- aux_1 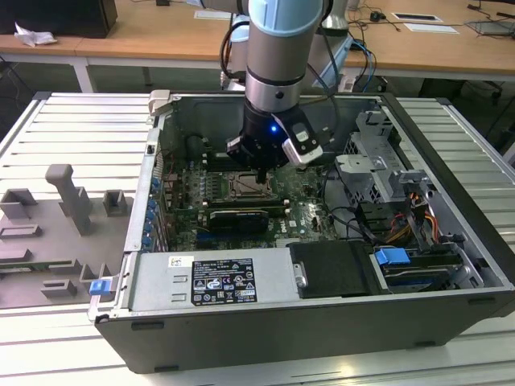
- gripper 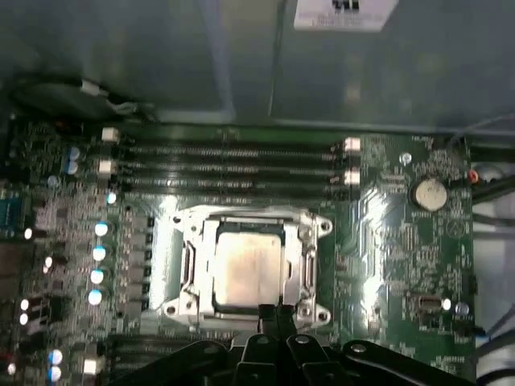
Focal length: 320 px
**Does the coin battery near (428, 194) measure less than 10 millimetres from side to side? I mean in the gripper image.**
no

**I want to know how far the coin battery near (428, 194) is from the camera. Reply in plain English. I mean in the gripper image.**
200 millimetres.

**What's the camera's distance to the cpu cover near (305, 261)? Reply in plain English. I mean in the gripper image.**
Around 195 millimetres.

